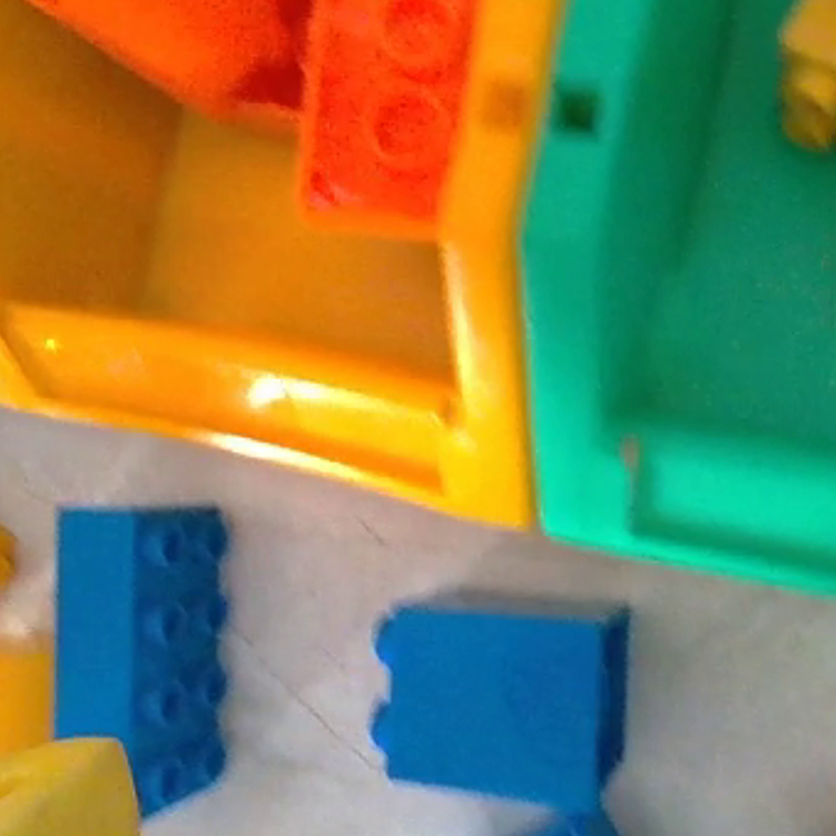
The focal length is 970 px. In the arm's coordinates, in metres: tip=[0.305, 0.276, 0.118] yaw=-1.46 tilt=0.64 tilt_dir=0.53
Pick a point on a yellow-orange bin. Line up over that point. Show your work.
Yellow-orange bin: at (106, 247)
Where the gripper would land: (625, 668)
Offset right in the picture ~ -0.111 m
Offset up in the picture ~ 0.088 m
Picture right, in the arm's axes = (cos(yaw), sin(yaw)) = (cos(-1.46), sin(-1.46)) = (0.111, -0.994)
Picture up, in the arm's axes = (-sin(yaw), cos(yaw)) = (0.994, 0.111)
Move = offset right * picture right + offset up * picture up = -0.111 * (0.111, -0.994) + 0.088 * (0.994, 0.111) = (0.075, 0.120) m
New position = tip + move = (0.305, 0.276) + (0.075, 0.120) = (0.380, 0.396) m
Length of the move = sqrt(0.075**2 + 0.120**2) = 0.142 m
Lined up already (within 0.02 m)? 0.142 >= 0.02, so no
